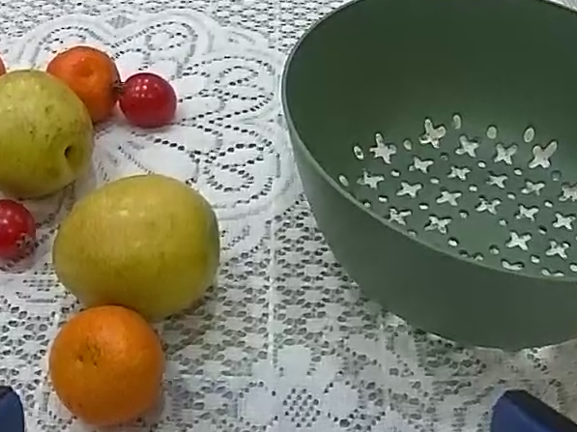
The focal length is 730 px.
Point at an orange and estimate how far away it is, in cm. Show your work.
Pixel: (106, 355)
Opposite edges: (106, 305), (106, 425)
Size in pixels = 425 - 305 = 120 px
True size ≈ 4.5 cm
Distance = focal length · true size / size in pixels = 730 · 4.5 / 120 = 27.4 cm
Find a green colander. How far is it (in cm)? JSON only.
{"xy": [504, 167], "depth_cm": 37.5}
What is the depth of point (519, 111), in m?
0.377
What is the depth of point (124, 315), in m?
0.266
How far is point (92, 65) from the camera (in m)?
0.383
